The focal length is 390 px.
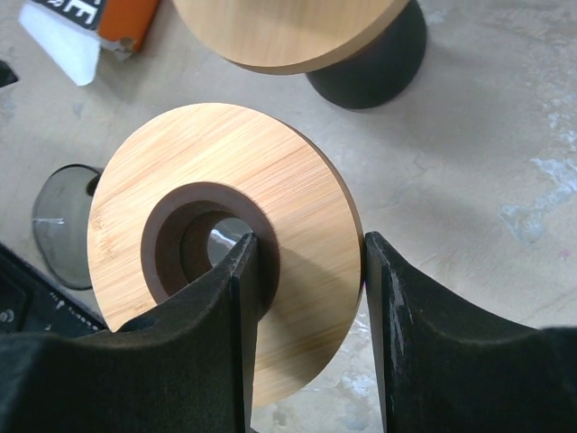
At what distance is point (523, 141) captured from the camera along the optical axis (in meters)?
0.245

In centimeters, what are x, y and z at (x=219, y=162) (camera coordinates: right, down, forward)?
(-2.5, -2.0, 14.8)

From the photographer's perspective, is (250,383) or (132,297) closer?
(250,383)

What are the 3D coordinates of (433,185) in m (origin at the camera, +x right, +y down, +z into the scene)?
(0.101, -0.022, 0.268)

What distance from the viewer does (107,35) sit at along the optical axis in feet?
1.087

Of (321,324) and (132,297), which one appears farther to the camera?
(132,297)

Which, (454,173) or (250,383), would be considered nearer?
(250,383)

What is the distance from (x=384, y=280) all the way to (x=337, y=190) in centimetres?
3.5

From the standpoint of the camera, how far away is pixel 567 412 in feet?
0.129

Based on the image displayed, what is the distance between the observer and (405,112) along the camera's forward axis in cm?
27.5

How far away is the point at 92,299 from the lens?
1.337 ft

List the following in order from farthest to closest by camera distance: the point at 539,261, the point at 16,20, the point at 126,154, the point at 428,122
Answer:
the point at 16,20
the point at 428,122
the point at 539,261
the point at 126,154

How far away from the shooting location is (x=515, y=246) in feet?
0.812

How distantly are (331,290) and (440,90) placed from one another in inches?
7.62

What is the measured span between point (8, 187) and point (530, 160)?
0.516 m

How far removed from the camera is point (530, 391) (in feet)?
0.144

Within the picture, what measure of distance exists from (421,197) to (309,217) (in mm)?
161

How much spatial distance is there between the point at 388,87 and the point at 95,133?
292 millimetres

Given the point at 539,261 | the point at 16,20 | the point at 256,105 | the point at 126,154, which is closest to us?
the point at 126,154

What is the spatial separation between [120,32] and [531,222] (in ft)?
1.152

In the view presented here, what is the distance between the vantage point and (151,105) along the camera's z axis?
14.55 inches

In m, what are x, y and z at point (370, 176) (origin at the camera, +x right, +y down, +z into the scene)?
(0.061, -0.029, 0.286)

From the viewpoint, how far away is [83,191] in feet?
1.337
